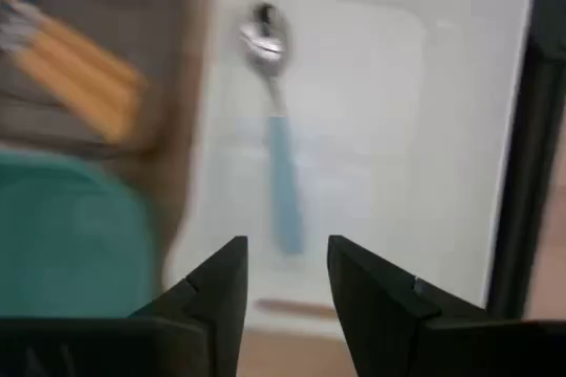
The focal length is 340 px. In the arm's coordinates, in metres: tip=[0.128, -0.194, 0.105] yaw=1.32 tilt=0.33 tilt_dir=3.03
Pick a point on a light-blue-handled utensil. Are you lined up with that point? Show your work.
Light-blue-handled utensil: at (265, 36)
Where the gripper would land: (279, 214)
Error right in the image ≈ -0.009 m
Error up in the image ≈ 0.112 m
Image right, in the arm's axes = (cos(yaw), sin(yaw)) = (cos(1.32), sin(1.32)) = (0.248, 0.969)
Image up, in the arm's axes = (-sin(yaw), cos(yaw)) = (-0.969, 0.248)
Move = error right × image right + error up × image up = -0.009 × (0.248, 0.969) + 0.112 × (-0.969, 0.248) = (-0.111, 0.019) m
Target = tip + move = (0.128, -0.194) + (-0.111, 0.019) = (0.017, -0.175) m
Length of the move = √((-0.111)² + 0.019²) = 0.113 m
Lined up (within 0.02 m)? 0.113 ≥ 0.02, so no
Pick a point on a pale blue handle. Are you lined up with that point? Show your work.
Pale blue handle: at (288, 225)
Where the gripper would land: (279, 214)
Error right in the image ≈ 0.006 m
Error up in the image ≈ -0.008 m
Image right, in the arm's axes = (cos(yaw), sin(yaw)) = (cos(1.32), sin(1.32)) = (0.248, 0.969)
Image up, in the arm's axes = (-sin(yaw), cos(yaw)) = (-0.969, 0.248)
Move = error right × image right + error up × image up = 0.006 × (0.248, 0.969) + (-0.008) × (-0.969, 0.248) = (0.009, 0.004) m
Target = tip + move = (0.128, -0.194) + (0.009, 0.004) = (0.137, -0.190) m
Length of the move = √(0.009² + 0.004²) = 0.010 m
Lined up (within 0.02 m)? 0.010 < 0.02, so yes
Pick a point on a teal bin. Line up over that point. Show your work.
Teal bin: at (37, 245)
Where the gripper would land: (279, 214)
Error right in the image ≈ -0.167 m
Error up in the image ≈ -0.023 m
Image right, in the arm's axes = (cos(yaw), sin(yaw)) = (cos(1.32), sin(1.32)) = (0.248, 0.969)
Image up, in the arm's axes = (-sin(yaw), cos(yaw)) = (-0.969, 0.248)
Move = error right × image right + error up × image up = -0.167 × (0.248, 0.969) + (-0.023) × (-0.969, 0.248) = (-0.019, -0.168) m
Target = tip + move = (0.128, -0.194) + (-0.019, -0.168) = (0.109, -0.362) m
Length of the move = √((-0.019)² + (-0.168)²) = 0.169 m
Lined up before moving (within 0.02 m)? 0.169 ≥ 0.02, so no
